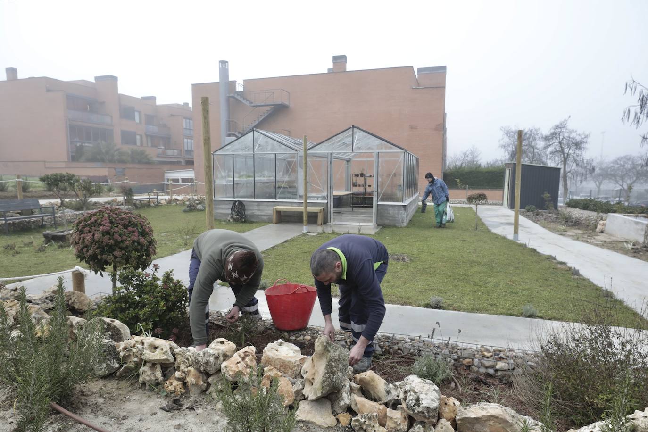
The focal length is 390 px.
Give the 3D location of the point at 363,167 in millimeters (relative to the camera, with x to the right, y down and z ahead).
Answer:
(1945, -2388, 19094)

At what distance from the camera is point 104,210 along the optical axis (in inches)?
179

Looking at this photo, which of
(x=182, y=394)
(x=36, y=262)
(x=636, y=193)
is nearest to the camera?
(x=182, y=394)

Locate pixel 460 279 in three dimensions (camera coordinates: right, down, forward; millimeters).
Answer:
(2267, 1061, 6418)

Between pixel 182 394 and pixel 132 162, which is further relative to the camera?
pixel 132 162

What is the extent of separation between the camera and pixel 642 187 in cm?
3953

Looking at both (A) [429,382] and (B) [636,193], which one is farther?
(B) [636,193]

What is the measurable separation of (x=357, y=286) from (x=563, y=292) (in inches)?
165

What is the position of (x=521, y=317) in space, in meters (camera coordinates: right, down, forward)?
(2.34, 1.20, 4.57)

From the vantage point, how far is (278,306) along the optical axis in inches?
148

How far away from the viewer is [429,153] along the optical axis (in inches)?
1169

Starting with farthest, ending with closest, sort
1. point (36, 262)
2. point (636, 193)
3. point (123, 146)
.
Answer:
1. point (123, 146)
2. point (636, 193)
3. point (36, 262)

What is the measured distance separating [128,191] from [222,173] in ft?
17.6

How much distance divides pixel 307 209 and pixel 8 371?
987 centimetres

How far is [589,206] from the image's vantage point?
58.6 ft

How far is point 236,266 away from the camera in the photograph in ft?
10.1

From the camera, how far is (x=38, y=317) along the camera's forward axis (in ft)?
10.7

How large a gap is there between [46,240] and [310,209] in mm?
7382

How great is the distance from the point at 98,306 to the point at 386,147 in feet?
35.4

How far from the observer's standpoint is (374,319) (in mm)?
2803

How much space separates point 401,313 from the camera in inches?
182

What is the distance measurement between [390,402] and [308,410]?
54 centimetres

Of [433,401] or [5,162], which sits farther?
[5,162]
